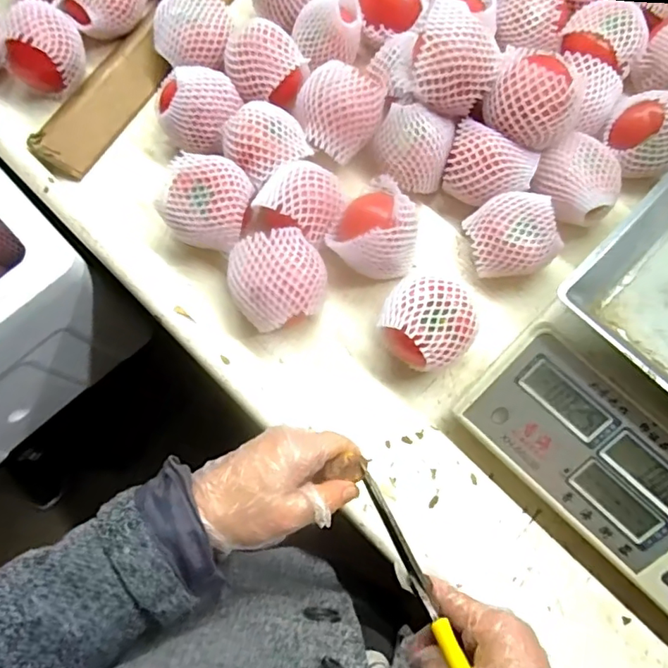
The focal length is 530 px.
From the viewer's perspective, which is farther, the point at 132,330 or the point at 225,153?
the point at 132,330

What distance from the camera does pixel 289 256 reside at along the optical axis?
1.551ft

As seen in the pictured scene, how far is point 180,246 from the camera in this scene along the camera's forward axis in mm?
550

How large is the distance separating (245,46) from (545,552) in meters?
0.556

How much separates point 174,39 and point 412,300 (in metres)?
0.370

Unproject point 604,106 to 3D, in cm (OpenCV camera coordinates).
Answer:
(27.2, -22.9, 53.2)

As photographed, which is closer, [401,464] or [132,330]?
[401,464]

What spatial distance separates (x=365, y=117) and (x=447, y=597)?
428 mm

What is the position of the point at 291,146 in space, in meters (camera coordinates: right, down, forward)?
(-0.041, -0.181, 0.521)

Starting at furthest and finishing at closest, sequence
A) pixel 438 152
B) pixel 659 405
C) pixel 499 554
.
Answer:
pixel 438 152
pixel 499 554
pixel 659 405

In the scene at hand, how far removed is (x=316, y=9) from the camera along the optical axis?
22.04 inches

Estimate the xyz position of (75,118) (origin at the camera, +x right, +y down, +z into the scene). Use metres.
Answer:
(-0.274, -0.229, 0.577)

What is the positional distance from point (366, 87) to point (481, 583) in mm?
467

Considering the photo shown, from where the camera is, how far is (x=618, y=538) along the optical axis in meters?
0.424

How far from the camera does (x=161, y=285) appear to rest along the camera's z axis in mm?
528

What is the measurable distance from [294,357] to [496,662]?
304 millimetres

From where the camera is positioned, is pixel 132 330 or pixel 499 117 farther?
pixel 132 330

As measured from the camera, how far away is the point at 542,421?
0.436 m

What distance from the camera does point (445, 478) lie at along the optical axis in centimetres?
48.0

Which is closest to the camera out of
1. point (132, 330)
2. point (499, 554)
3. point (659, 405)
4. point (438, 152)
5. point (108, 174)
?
point (659, 405)

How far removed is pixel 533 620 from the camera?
1.456ft

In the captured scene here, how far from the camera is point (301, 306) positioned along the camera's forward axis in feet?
1.569

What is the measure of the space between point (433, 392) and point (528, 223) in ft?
0.589
